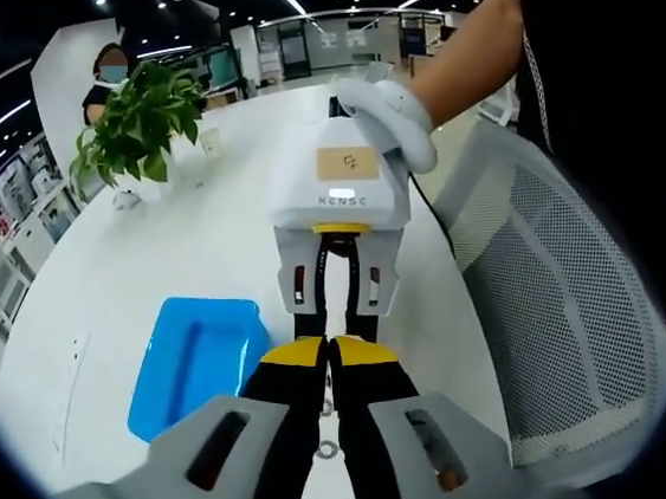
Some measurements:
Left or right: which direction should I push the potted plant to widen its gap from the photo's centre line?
Left.
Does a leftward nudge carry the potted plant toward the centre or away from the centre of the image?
Away from the centre.
